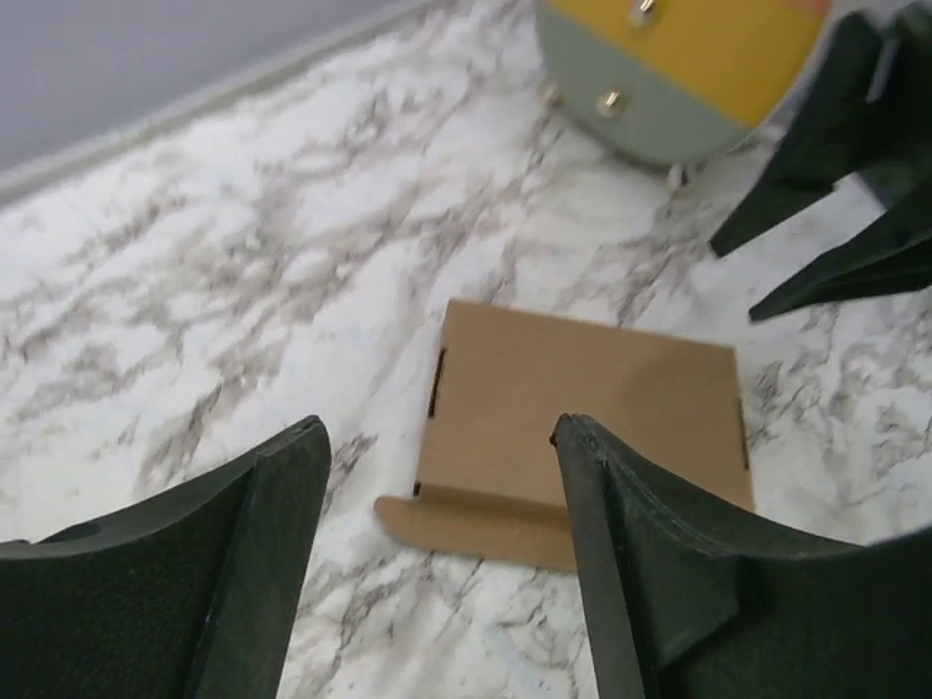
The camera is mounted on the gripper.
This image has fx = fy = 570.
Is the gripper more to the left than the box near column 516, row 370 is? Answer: Yes
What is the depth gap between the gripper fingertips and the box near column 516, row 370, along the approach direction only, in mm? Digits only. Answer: 145
